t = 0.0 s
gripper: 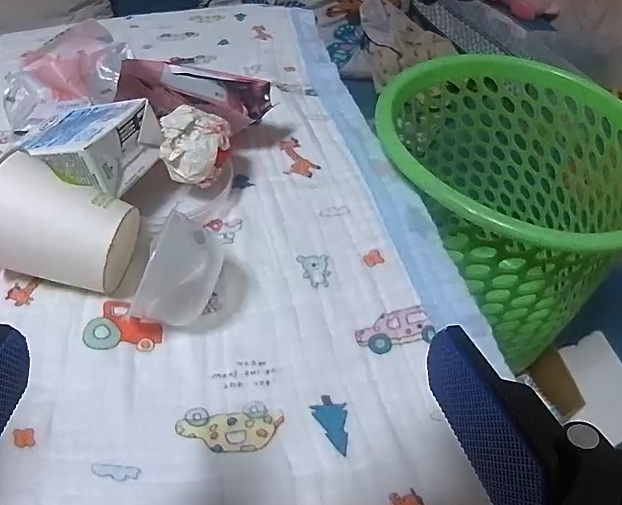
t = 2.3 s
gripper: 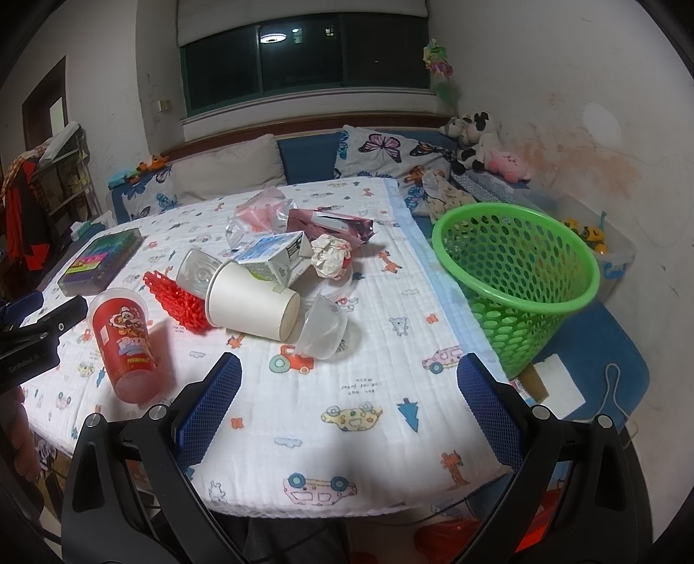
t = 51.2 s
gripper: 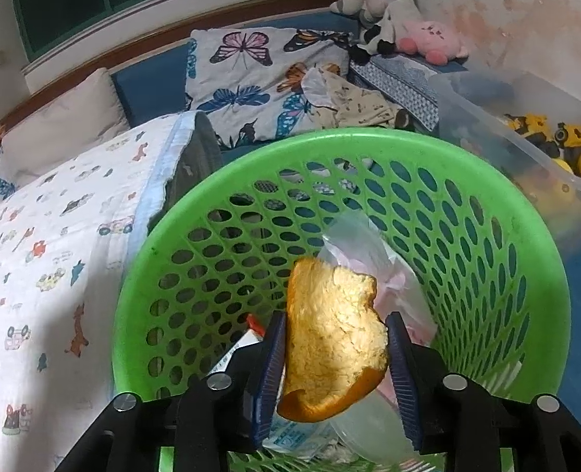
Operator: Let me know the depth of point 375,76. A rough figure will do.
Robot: 97 centimetres.
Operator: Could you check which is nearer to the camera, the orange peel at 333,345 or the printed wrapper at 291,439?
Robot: The orange peel.
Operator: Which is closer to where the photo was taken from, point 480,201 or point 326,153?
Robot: Point 480,201.
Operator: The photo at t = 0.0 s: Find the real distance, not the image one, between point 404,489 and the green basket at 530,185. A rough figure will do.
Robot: 42 centimetres.
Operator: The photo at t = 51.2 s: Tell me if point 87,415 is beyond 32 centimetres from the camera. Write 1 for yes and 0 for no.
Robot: 0
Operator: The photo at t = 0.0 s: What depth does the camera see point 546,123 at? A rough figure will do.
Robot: 47 centimetres.
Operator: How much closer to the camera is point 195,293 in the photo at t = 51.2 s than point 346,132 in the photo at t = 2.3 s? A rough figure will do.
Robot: 95 centimetres.
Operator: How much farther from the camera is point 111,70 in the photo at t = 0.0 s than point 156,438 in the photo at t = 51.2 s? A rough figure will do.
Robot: 35 centimetres.
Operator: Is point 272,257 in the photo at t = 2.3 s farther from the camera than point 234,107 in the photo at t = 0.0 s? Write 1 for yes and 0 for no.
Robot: 0
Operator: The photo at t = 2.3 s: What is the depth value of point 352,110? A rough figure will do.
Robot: 175 centimetres.
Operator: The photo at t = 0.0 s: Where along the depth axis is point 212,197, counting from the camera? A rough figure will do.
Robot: 34 centimetres.
